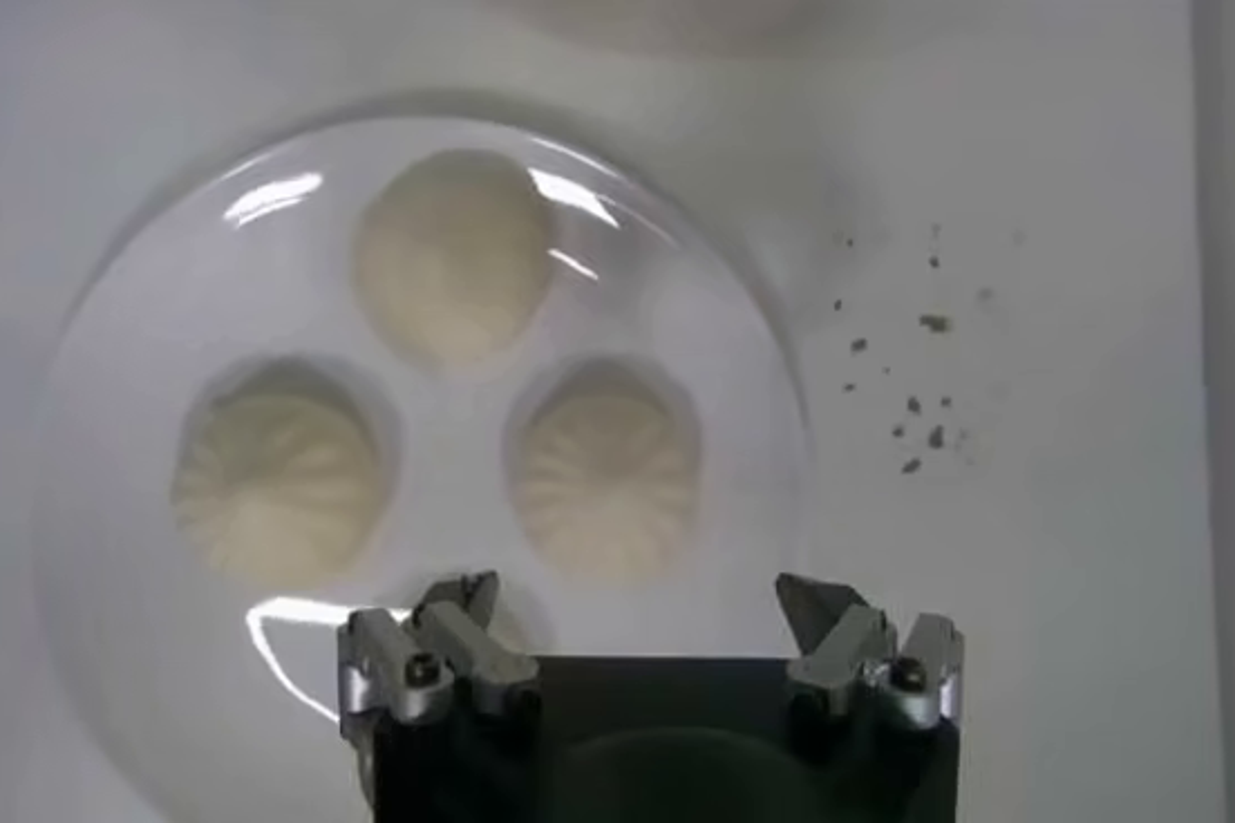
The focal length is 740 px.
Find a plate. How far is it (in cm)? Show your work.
Pixel: (191, 656)
Endpoints: (37, 589), (759, 310)
Size in pixels = sqrt((759 - 37)^2 + (589 - 310)^2) = 774 px
Real size ≈ 30.8 cm
Depth = focal length * real size / size in pixels = 740 * 30.8 / 774 = 29.4 cm
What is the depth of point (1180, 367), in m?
0.374
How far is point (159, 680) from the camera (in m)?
0.294
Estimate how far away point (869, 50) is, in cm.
35.4
